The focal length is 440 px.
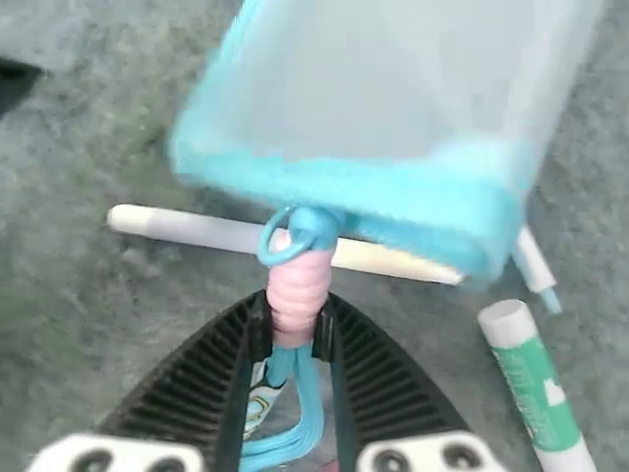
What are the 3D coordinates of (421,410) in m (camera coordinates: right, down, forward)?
(0.019, 0.034, 0.088)

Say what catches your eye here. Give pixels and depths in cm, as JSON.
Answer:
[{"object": "white pen", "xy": [188, 229], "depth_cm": 17.5}]

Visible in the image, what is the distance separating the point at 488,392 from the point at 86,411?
16.8cm

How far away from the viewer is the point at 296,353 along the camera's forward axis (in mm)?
135

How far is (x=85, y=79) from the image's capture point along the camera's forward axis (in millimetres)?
179

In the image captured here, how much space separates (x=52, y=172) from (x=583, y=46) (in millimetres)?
232

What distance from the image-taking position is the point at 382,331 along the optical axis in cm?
11.4

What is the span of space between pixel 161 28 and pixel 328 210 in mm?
121

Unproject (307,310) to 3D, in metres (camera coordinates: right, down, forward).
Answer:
(-0.005, 0.021, 0.124)

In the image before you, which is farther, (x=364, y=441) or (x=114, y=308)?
(x=114, y=308)

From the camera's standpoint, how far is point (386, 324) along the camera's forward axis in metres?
0.190

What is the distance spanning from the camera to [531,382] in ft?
0.582

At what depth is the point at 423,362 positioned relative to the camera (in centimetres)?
19.2

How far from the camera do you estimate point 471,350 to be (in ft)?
0.635

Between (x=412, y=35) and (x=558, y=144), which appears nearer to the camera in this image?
(x=412, y=35)

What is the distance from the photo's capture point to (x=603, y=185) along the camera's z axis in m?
0.198

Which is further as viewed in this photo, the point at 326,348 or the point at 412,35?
the point at 412,35

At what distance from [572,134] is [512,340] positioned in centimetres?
9.6
